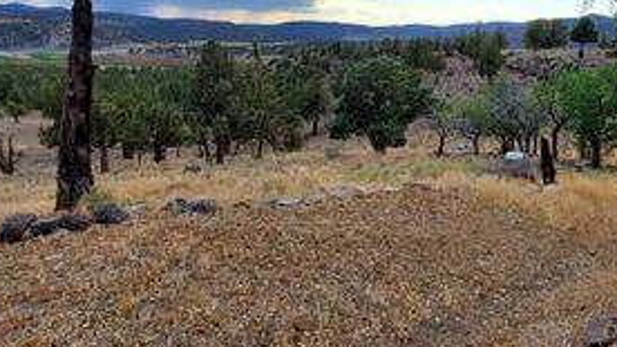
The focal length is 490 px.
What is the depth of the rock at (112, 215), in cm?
401.6
